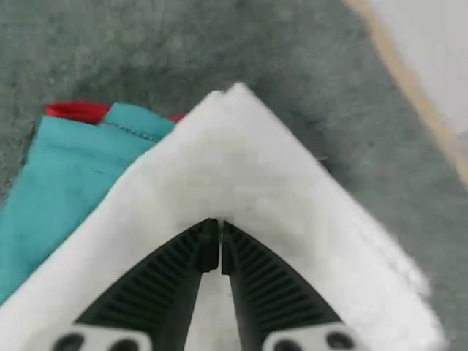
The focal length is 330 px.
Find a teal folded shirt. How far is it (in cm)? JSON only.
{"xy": [66, 168], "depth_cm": 13.2}
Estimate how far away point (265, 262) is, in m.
0.11
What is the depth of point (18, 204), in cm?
12.8
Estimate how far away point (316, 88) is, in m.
0.24
